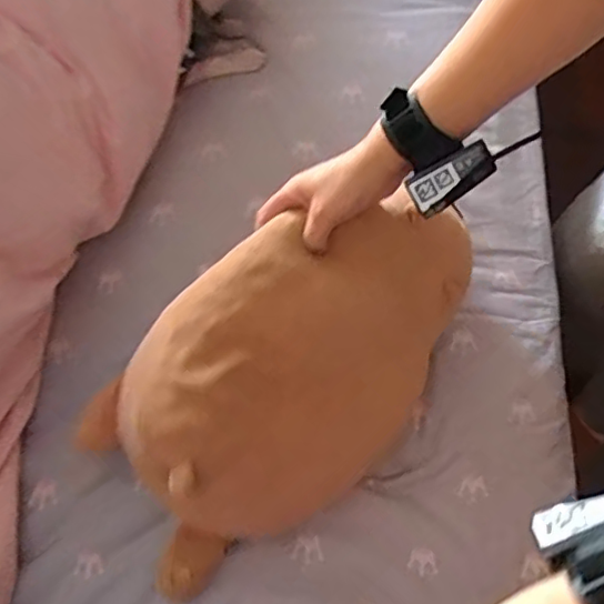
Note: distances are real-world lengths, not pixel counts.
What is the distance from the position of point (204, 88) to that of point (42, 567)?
1.926 feet

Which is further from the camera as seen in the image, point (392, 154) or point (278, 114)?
point (278, 114)

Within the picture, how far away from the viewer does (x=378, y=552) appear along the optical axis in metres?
0.654

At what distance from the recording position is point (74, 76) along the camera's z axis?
2.195 feet

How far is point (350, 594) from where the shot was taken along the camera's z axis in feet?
2.129

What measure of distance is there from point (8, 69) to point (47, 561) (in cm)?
49.6

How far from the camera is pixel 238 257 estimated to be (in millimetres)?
556

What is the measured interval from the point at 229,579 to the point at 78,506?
182 mm

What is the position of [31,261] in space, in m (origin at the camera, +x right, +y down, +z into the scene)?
(-0.276, -0.042, 0.670)

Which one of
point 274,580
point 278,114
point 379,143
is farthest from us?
point 278,114

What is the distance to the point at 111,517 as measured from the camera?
2.276 ft

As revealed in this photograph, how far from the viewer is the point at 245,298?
54.7 centimetres

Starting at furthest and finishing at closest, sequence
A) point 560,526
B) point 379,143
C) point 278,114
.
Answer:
point 278,114, point 379,143, point 560,526

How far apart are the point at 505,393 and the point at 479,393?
0.030 metres

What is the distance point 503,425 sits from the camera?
691 mm

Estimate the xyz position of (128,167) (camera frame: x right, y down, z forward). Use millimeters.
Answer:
(-198, -155, 744)

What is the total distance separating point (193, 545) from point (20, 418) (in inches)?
9.45

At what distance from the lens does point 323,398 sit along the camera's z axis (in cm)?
59.7

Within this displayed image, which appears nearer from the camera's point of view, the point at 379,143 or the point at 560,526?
the point at 560,526

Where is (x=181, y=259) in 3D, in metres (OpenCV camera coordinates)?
(-0.147, -0.053, 0.797)

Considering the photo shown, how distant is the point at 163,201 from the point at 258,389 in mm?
322

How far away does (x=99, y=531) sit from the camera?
0.689 metres
